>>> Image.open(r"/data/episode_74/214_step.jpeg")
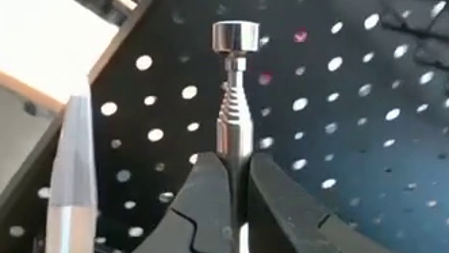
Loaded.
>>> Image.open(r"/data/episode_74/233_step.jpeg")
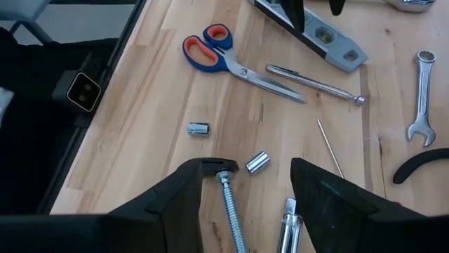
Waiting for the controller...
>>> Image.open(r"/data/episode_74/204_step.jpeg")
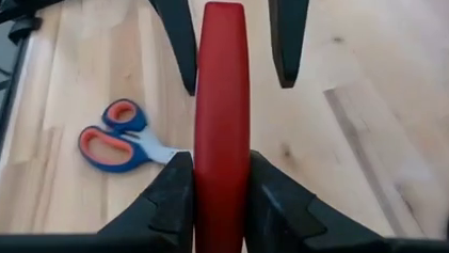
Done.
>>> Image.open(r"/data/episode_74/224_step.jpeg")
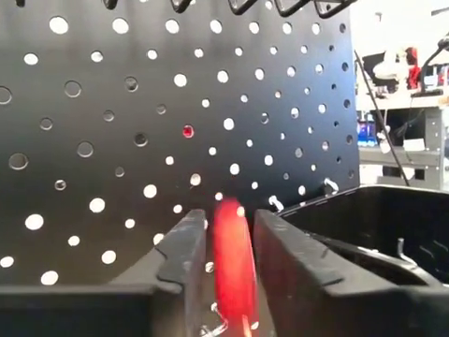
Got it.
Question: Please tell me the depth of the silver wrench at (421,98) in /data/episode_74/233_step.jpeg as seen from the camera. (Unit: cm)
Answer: About 26.3 cm

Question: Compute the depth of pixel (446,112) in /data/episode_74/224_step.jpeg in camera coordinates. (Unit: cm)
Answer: About 168.1 cm

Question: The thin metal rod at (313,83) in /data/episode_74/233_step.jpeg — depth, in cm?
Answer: About 29.0 cm

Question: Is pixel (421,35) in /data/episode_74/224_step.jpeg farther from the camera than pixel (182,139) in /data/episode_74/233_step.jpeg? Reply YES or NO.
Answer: YES

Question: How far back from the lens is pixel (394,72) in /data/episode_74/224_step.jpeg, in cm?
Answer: About 176.7 cm

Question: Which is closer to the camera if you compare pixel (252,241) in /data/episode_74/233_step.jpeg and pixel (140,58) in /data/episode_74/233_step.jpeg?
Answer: Pixel (252,241) in /data/episode_74/233_step.jpeg

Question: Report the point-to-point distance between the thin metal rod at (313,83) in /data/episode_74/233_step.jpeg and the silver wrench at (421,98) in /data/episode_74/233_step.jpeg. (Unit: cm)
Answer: About 12.2 cm

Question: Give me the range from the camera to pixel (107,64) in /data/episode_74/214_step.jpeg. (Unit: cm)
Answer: About 17.8 cm

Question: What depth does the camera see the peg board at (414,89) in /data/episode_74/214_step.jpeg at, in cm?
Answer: About 23.4 cm

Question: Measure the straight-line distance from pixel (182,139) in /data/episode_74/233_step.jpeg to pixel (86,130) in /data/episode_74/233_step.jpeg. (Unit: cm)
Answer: About 14.7 cm

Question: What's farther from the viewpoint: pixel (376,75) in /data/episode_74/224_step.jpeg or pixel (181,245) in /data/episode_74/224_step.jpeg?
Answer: Pixel (376,75) in /data/episode_74/224_step.jpeg

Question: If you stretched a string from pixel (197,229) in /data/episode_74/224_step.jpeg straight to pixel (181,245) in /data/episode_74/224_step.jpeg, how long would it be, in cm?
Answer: About 1.1 cm

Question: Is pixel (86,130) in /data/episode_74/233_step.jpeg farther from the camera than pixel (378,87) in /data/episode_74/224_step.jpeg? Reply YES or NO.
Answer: NO

